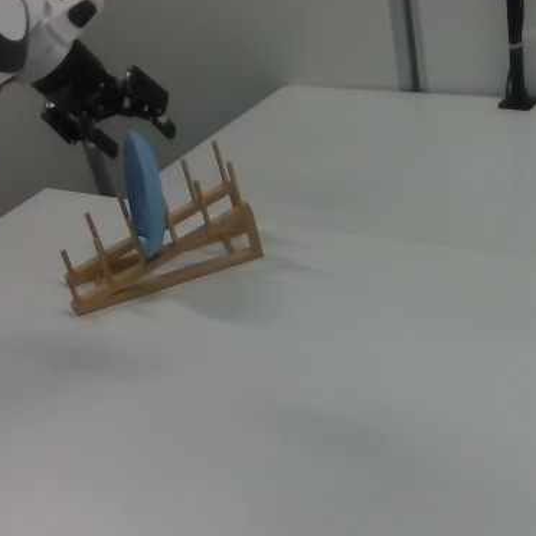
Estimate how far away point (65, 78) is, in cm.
98.6
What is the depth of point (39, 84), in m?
0.99
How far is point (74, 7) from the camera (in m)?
0.96
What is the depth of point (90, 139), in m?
1.11
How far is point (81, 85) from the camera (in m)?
1.00
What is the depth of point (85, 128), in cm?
108.2
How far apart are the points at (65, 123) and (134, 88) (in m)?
0.12
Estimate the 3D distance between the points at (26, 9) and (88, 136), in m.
0.24
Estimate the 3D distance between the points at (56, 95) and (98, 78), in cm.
5.1
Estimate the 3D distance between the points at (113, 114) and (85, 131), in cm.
4.8
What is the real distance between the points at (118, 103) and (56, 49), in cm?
10.8
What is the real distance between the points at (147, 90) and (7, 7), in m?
0.21
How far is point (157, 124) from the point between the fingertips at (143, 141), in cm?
5.6
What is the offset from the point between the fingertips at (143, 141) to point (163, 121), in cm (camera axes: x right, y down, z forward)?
3.7, -1.8, -4.4
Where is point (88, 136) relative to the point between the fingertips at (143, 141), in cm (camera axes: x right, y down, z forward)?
-6.1, -0.3, -2.8
